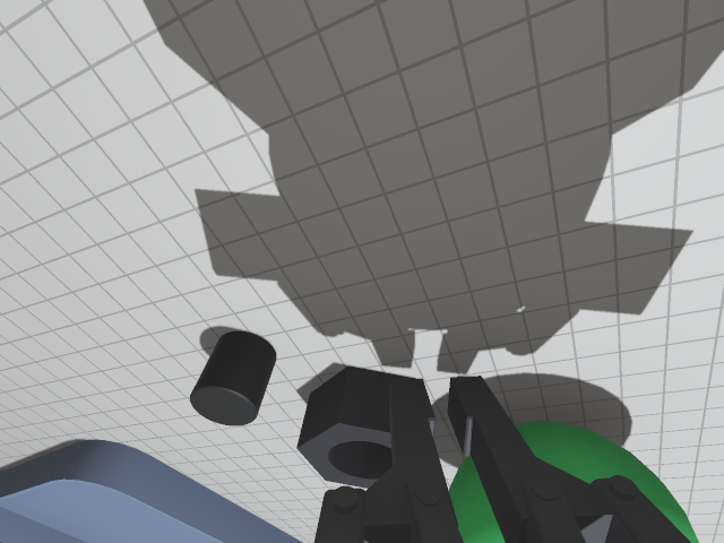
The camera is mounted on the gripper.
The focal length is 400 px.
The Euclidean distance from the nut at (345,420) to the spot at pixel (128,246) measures 0.077 m.
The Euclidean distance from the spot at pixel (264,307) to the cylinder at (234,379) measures 0.021 m.
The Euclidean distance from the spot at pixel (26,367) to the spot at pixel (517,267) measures 0.177 m.
